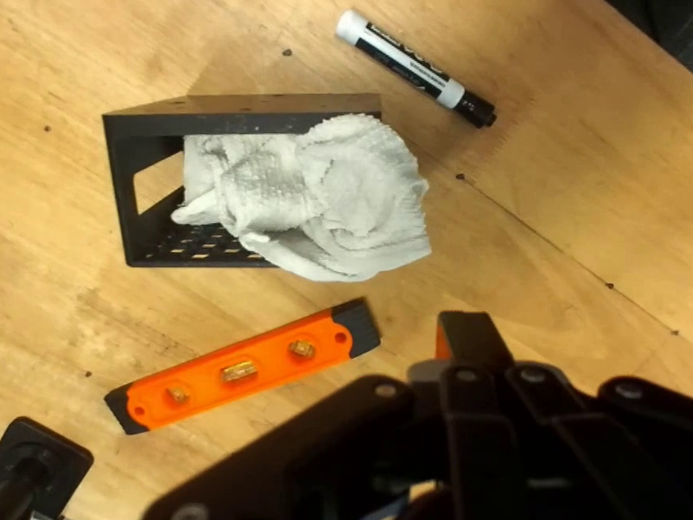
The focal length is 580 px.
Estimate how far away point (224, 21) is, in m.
0.39
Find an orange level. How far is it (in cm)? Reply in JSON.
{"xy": [240, 370], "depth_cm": 46.3}
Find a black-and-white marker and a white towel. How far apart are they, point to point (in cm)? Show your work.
Black-and-white marker: pixel (415, 68), depth: about 37.5 cm
White towel: pixel (358, 193), depth: about 26.3 cm
Gap across the image: about 10.2 cm
Depth gap = 37.5 - 26.3 = 11.2 cm
Total distance = sqrt(gap across the image^2 + depth gap^2) = sqrt(10.2^2 + 11.2^2) = 15.1 cm
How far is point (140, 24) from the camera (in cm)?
38.7
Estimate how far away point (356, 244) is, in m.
0.28
